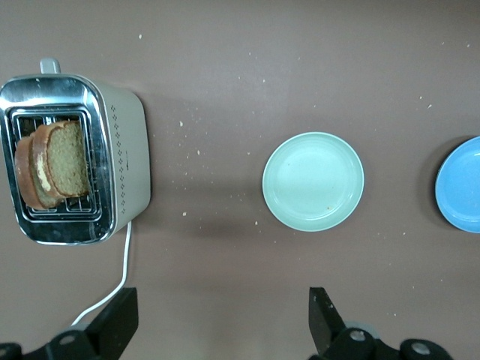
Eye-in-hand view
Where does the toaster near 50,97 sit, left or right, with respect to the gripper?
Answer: Easy: left.
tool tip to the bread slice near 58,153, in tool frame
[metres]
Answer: 0.234 m left, 0.082 m up and 0.227 m forward.
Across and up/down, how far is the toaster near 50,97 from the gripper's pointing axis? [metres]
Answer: Move the gripper 0.252 m left and 0.159 m up.
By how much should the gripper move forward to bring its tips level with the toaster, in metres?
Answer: About 0.243 m along the axis.
